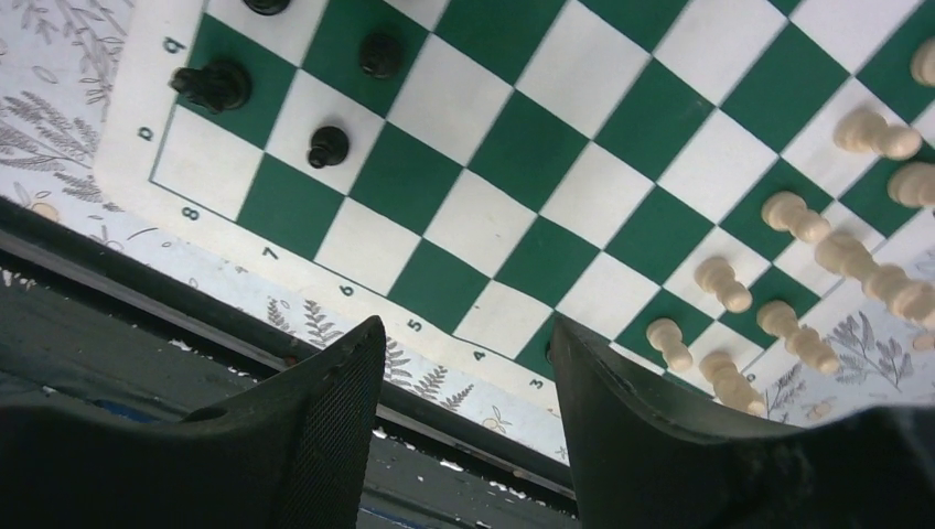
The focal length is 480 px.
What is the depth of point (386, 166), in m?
0.199
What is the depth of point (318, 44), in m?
0.176
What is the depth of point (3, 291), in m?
0.224
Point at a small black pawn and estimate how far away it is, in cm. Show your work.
Position in the image: (329, 138)
Edge pixels: (310, 147), (348, 147)
Span in pixels = 348 − 310 = 38 px
True span ≈ 1.5 cm
Depth = focal length × true span / span in pixels = 480 × 1.5 / 38 = 18.9 cm
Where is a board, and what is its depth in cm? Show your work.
Position in the image: (582, 137)
Edge pixels: (119, 204), (896, 204)
Span in pixels = 896 − 119 = 777 px
True span ≈ 34.1 cm
Depth = focal length × true span / span in pixels = 480 × 34.1 / 777 = 21.1 cm
